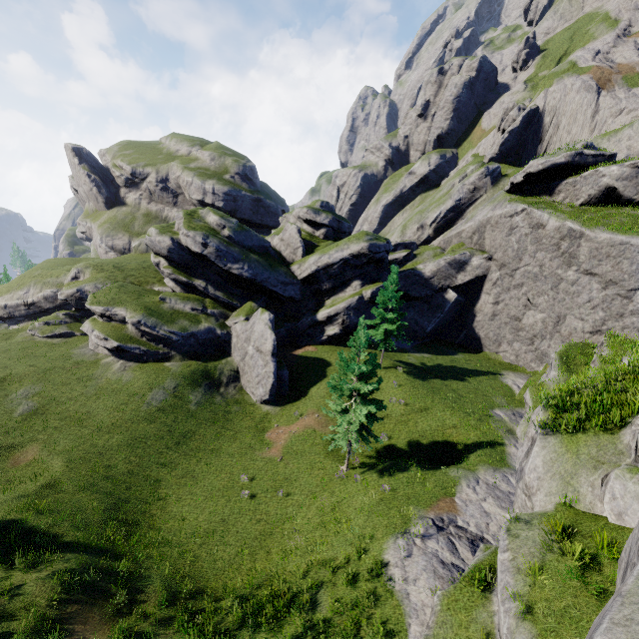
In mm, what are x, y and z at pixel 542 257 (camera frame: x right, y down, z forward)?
(23419, -6549, 33531)

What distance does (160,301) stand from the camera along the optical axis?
35.3 metres

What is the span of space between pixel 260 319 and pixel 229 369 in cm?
653

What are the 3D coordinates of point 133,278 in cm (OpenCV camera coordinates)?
(-2390, -532, 4100)

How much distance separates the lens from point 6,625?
12.1 meters

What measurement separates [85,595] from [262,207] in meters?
56.8

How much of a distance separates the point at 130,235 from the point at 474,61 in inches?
3066

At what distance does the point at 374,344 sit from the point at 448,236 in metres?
19.4

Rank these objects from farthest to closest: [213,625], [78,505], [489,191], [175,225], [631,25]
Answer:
1. [631,25]
2. [489,191]
3. [175,225]
4. [78,505]
5. [213,625]

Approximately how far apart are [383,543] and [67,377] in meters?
30.1

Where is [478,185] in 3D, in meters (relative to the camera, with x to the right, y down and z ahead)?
(24.86, -20.96, 49.88)

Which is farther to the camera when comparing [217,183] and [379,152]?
[379,152]

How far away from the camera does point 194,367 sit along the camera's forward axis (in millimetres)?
32531

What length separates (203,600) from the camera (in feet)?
49.8

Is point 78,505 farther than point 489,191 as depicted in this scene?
No

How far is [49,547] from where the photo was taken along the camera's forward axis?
49.8 ft

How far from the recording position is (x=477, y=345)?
4147 cm

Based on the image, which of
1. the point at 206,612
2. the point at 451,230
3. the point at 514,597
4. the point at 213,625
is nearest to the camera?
the point at 514,597

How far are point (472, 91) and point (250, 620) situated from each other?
295 feet

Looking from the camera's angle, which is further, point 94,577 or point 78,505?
point 78,505

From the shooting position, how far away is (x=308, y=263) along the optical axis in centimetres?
3784

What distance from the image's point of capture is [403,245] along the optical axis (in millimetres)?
45844

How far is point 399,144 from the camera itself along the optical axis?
244 feet
